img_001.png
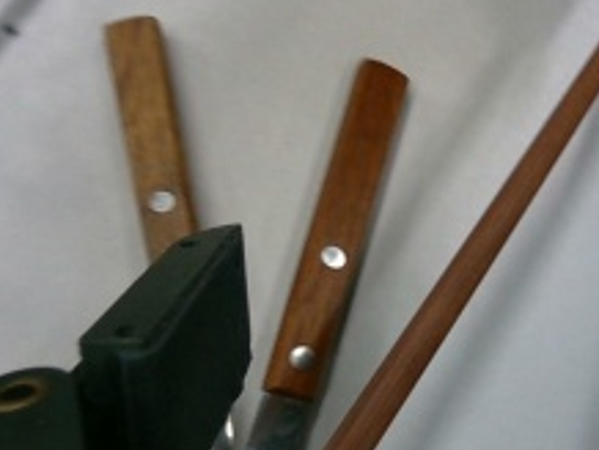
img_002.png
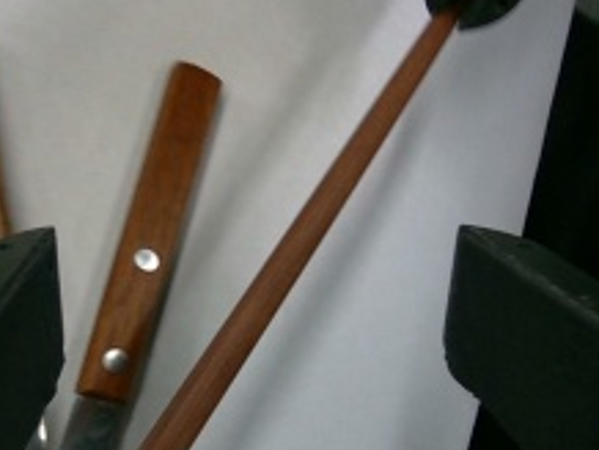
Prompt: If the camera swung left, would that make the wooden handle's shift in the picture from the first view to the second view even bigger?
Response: no

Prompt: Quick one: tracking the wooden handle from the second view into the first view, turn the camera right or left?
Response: right

